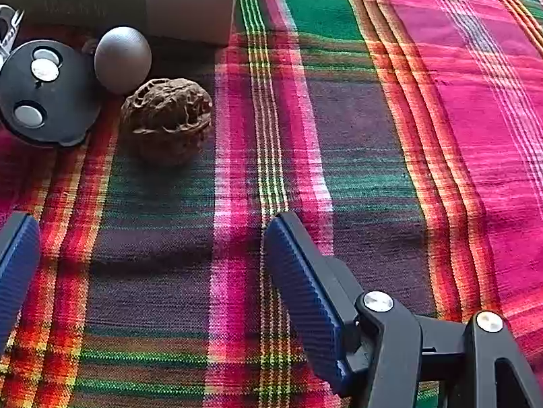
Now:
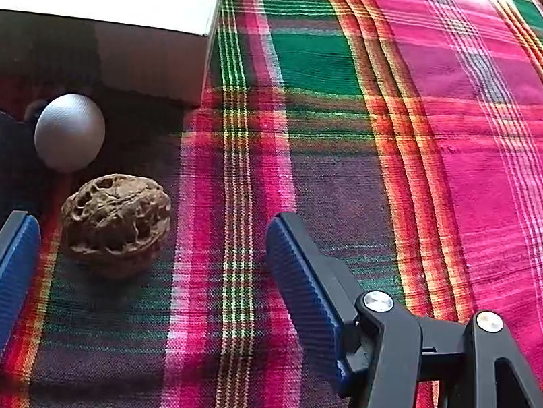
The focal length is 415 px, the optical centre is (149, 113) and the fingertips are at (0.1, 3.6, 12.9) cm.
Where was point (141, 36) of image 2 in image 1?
out of view
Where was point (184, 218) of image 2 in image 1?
[221, 125]
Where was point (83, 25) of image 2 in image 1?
out of view
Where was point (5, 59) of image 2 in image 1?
[60, 11]
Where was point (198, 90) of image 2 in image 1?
[226, 34]
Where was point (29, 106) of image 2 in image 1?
[85, 45]
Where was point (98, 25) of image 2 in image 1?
out of view
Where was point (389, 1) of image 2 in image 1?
out of view
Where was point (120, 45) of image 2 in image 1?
out of view
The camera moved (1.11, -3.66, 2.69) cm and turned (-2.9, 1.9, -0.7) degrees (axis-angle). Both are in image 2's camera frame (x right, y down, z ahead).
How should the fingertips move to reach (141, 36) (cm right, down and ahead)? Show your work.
Same point in image 1: out of view, so can't triangulate
Estimated depth ≈ 13.6 cm
Right of the camera = (x - centre x) × depth / focal length = (141 - 149) × 13.6 / 415 = -0.3 cm
Down from the camera = (y - centre y) × depth / focal length = (36 - 113) × 13.6 / 415 = -2.5 cm
Offset = (right, down, depth) - fingertips = (-0.3, -2.5, 13.6) - (0.1, 3.6, 12.9) = (-0.4, -6.1, 0.7) cm
Between the fingers? no
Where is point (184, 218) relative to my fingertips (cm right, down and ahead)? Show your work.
Same point in image 1: (221, 125)
Lens distortion: small
Corrected for the turn = (221, 125) rotated by (2.9, -1.9, 0.7) degrees = (207, 105)
Shift in y = 105 - 218 = -113 px
Pixels from centre = 105 - 113 = -8 px
Depth = (focal length × move down - pixels from centre × move ahead) / shift = (415 × (-3.66) - (-8) × 2.69) / (-113) = (-1518.9 - (-21.52)) / (-113) = -1497.38 / (-113) = 13.3 cm
Right of the camera = (x - centre x) × depth / focal length = (184 - 149) × 13.3 / 415 = 1.1 cm
Down from the camera = (y - centre y) × depth / focal length = (218 - 113) × 13.3 / 415 = 3.4 cm
Offset = (right, down, depth) - fingertips = (1.1, 3.4, 13.3) - (0.1, 3.6, 12.9) = (1.0, -0.2, 0.4) cm
Between the fingers? yes
